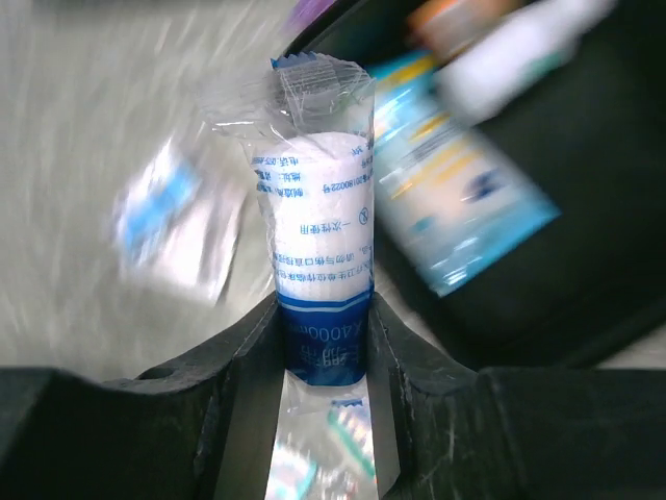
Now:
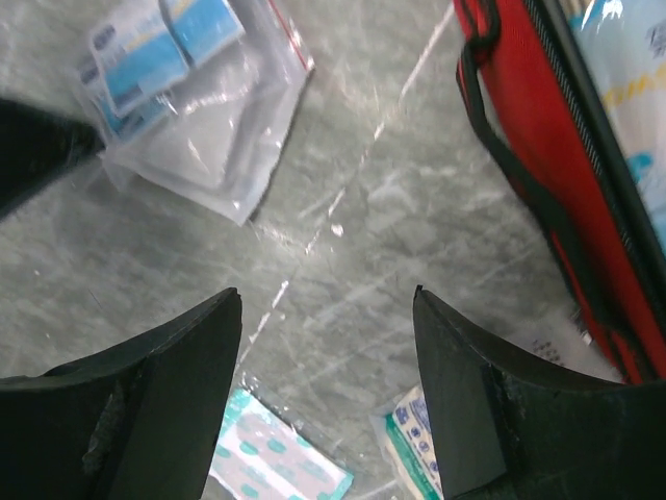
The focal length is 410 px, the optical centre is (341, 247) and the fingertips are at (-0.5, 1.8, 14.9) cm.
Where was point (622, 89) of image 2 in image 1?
[398, 191]
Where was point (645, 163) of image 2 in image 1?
[422, 226]
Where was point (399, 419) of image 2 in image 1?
[336, 414]
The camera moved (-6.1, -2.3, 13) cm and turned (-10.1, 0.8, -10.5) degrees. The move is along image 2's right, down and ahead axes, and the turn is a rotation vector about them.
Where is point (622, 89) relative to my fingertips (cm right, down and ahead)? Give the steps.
In image 1: (398, 191)
Lens distortion: small
With the camera's turn undone = (398, 191) rotated by (10.1, -0.8, 10.5) degrees = (411, 127)
Parallax in x = 411 - 622 = -211 px
Pixels from centre = 411 - 341 = 70 px
Depth = (focal length * move right - pixels from centre * move ahead) / parallax = (410 * (-6.1) - 70 * 13) / (-211) = (-2501 - 910) / (-211) = -3411 / (-211) = 16.2 cm
Right of the camera ~ 11.3 cm
Down from the camera ~ -6.4 cm
Offset = (right, down, depth) - fingertips = (11.3, -6.4, 16.2) - (-0.5, 1.8, 14.9) = (11.8, -8.2, 1.3) cm
Between the fingers? no
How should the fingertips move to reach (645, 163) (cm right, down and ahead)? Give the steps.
In image 1: (422, 226)
Lens distortion: small
With the camera's turn undone = (422, 226) rotated by (10.1, -0.8, 10.5) degrees = (427, 168)
Parallax in x = 427 - 645 = -218 px
Pixels from centre = 427 - 341 = 86 px
Depth = (focal length * move right - pixels from centre * move ahead) / parallax = (410 * (-6.1) - 86 * 13) / (-218) = (-2501 - 1118) / (-218) = -3619 / (-218) = 16.6 cm
Right of the camera ~ 12.5 cm
Down from the camera ~ -3.5 cm
Offset = (right, down, depth) - fingertips = (12.5, -3.5, 16.6) - (-0.5, 1.8, 14.9) = (13.0, -5.3, 1.7) cm
Between the fingers? no
